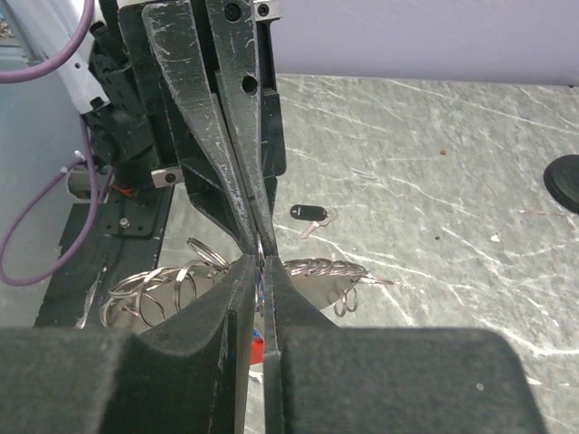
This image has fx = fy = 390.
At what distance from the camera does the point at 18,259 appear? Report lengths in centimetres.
46.4
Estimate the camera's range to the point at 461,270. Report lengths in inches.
19.6
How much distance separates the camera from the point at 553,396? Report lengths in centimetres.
41.9
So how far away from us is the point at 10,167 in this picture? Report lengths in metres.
0.541
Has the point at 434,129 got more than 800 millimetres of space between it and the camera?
No.
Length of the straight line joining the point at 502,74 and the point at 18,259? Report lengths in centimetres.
85.0
